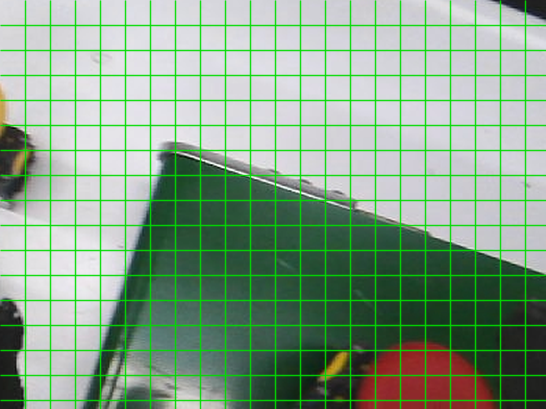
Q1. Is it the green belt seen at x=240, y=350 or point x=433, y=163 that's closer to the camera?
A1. the green belt seen at x=240, y=350

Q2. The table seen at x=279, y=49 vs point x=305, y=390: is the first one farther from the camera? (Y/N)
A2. Y

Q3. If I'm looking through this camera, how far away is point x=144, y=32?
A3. about 348 millimeters

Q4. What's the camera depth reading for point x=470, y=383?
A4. about 177 millimeters

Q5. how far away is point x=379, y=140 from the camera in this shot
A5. about 357 millimeters

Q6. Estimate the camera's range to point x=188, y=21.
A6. about 354 millimeters

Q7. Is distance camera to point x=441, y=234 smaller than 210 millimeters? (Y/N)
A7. N

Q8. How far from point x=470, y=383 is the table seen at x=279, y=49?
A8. about 230 millimeters

